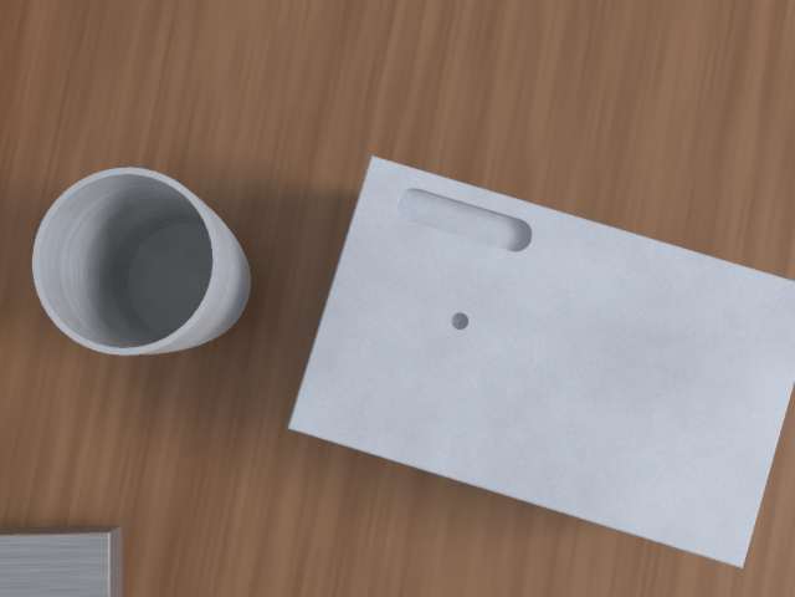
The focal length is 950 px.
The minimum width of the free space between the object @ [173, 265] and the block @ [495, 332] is 1.3 in.
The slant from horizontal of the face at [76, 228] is 89 degrees.
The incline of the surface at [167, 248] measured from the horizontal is 0 degrees.
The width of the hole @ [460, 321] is 0.2 in.
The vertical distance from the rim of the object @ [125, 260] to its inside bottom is 3.0 in.
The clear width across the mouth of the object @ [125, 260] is 2.1 in.
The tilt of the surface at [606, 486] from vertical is 90 degrees.
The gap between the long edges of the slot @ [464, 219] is 0.4 in.
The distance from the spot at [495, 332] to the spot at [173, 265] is 5.5 in.
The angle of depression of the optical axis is 86 degrees.
